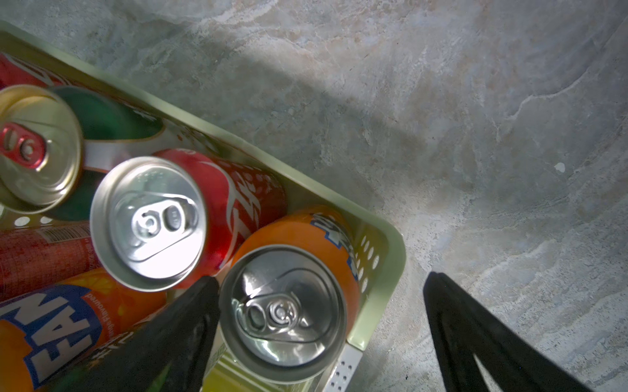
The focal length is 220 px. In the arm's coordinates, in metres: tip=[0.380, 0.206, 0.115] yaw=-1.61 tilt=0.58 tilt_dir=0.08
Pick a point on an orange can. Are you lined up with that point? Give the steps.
Orange can: pixel (281, 305)
Going straight down, the gripper lands at: (329, 321)
Gap right in the picture: about -0.017 m
Gap up in the picture: about 0.009 m
Picture right, in the arm's axes = (cos(yaw), sin(yaw)) = (cos(-1.61), sin(-1.61)) = (-0.039, -0.999)
Picture up, in the arm's axes = (-sin(yaw), cos(yaw)) = (0.999, -0.039)
Move = gap right * picture right + gap up * picture up = -0.017 * (-0.039, -0.999) + 0.009 * (0.999, -0.039) = (0.010, 0.017) m
Goal = tip + move = (0.380, 0.206) + (0.010, 0.017) = (0.390, 0.223) m
Length of the move = sqrt(0.010^2 + 0.017^2) = 0.01972 m
Lined up (within 0.02 m)? 0.01972 < 0.02, so yes
